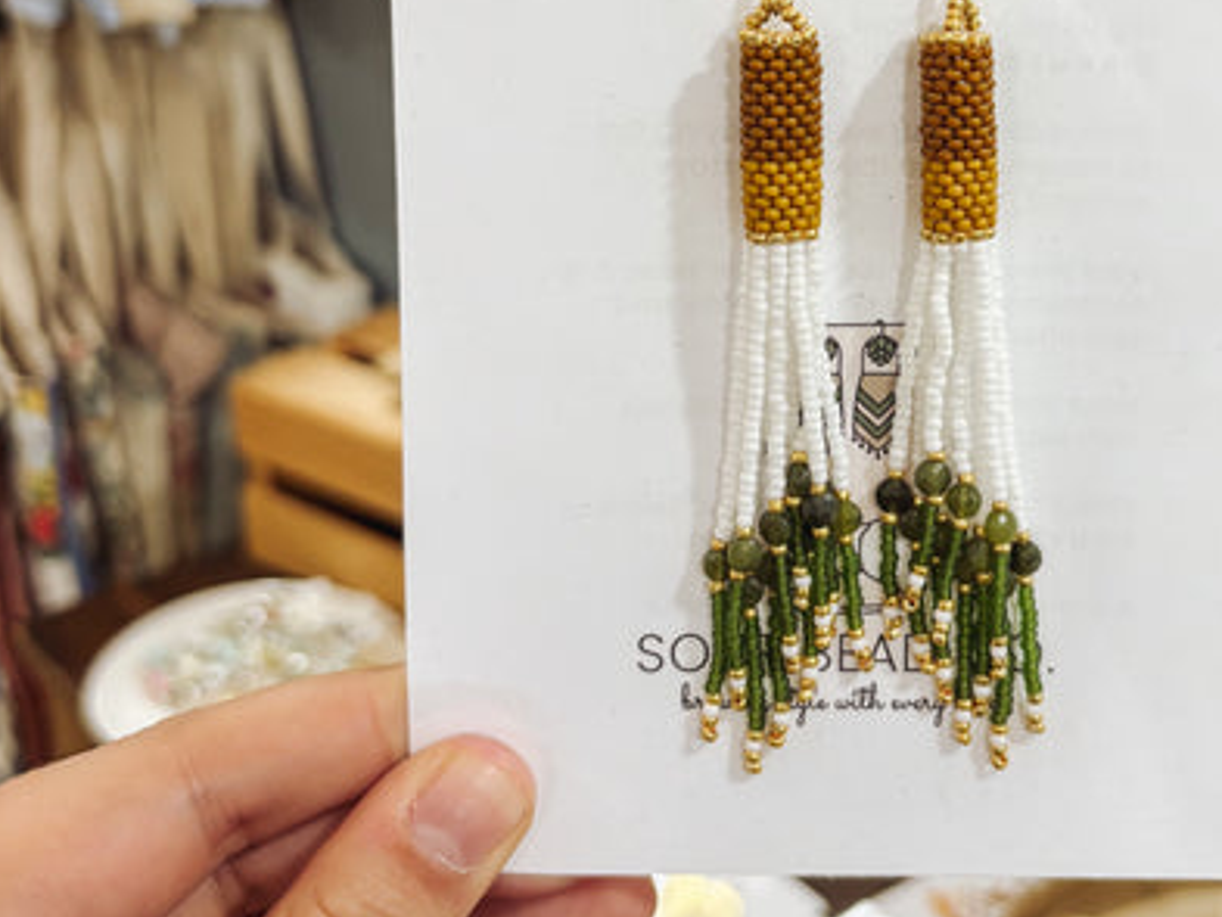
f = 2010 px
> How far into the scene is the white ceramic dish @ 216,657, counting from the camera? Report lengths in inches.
37.5 in.
